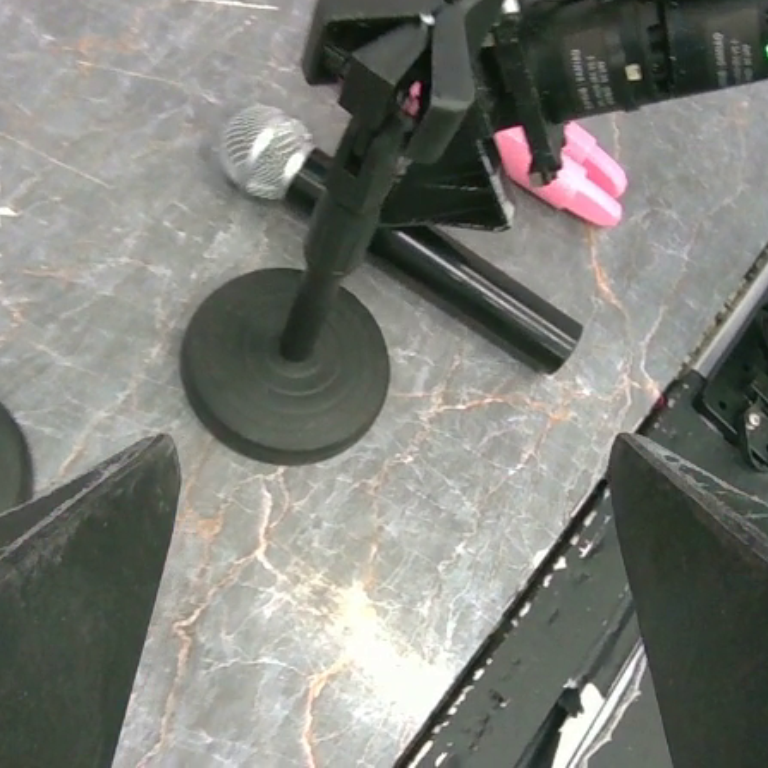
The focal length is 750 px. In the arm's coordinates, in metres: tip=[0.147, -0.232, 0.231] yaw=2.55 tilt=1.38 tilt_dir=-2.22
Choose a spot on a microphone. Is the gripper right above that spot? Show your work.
Microphone: at (272, 162)
Spot straight below the gripper: (255, 621)
Offset right in the picture ≈ -0.016 m (measured in the arm's xy plane; from this camera angle, the point appears right of the landing spot)
Offset up in the picture ≈ 0.247 m
Picture right, in the arm's axes = (cos(yaw), sin(yaw)) = (cos(2.55), sin(2.55)) = (-0.830, 0.558)
Picture up, in the arm's axes = (-sin(yaw), cos(yaw)) = (-0.558, -0.830)
Move = offset right × picture right + offset up × picture up = -0.016 × (-0.830, 0.558) + 0.247 × (-0.558, -0.830) = (-0.125, -0.214) m
Goal = tip + move = (0.147, -0.232) + (-0.125, -0.214) = (0.022, -0.446) m
Distance to move = √((-0.125)² + (-0.214)²) = 0.248 m
Lined up (within 0.02 m)? 0.248 ≥ 0.02, so no
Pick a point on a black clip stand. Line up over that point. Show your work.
Black clip stand: at (282, 356)
Spot straight below the gripper: (255, 621)
Offset right in the picture ≈ 0.000 m
Offset up in the picture ≈ 0.125 m
Picture right, in the arm's axes = (cos(yaw), sin(yaw)) = (cos(2.55), sin(2.55)) = (-0.830, 0.558)
Picture up, in the arm's axes = (-sin(yaw), cos(yaw)) = (-0.558, -0.830)
Move = offset right × picture right + offset up × picture up = 0.000 × (-0.830, 0.558) + 0.125 × (-0.558, -0.830) = (-0.070, -0.104) m
Goal = tip + move = (0.147, -0.232) + (-0.070, -0.104) = (0.077, -0.336) m
Distance to move = √((-0.070)² + (-0.104)²) = 0.125 m
Lined up before moving (within 0.02 m)? 0.125 ≥ 0.02, so no
